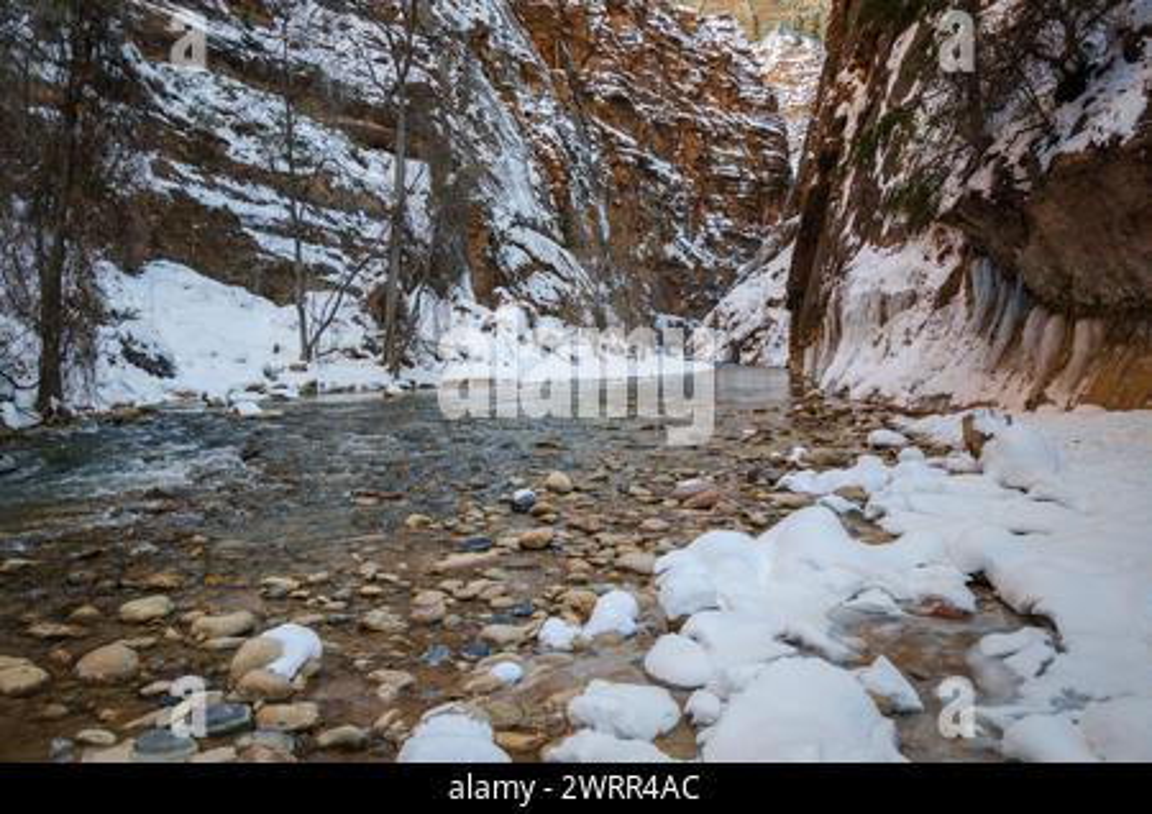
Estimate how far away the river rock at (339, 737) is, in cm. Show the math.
Opposite edges: (315, 737), (369, 737)
True size ≈ 14.6 cm
Size in pixels = 369 − 315 = 54 px
Focal length ≈ 770 px
Depth = focal length × true size ÷ size in pixels = 770 × 14.6 ÷ 54 = 208.2 cm
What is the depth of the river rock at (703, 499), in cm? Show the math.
Opposite edges: (683, 506), (720, 495)
True size ≈ 23.6 cm
Size in pixels = √((720 − 683)² + (506 − 495)²) = 39 px
Depth = focal length × true size ÷ size in pixels = 770 × 23.6 ÷ 39 = 465.9 cm
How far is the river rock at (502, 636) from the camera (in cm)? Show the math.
Opposite edges: (480, 634), (528, 635)
True size ≈ 17.8 cm
Size in pixels = √((528 − 480)² + (635 − 634)²) = 48 px
Depth = focal length × true size ÷ size in pixels = 770 × 17.8 ÷ 48 = 285.5 cm
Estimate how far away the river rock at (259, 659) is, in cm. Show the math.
Opposite edges: (229, 669), (282, 645)
True size ≈ 19.2 cm
Size in pixels = √((282 − 229)² + (669 − 645)²) = 58 px
Depth = focal length × true size ÷ size in pixels = 770 × 19.2 ÷ 58 = 254.9 cm
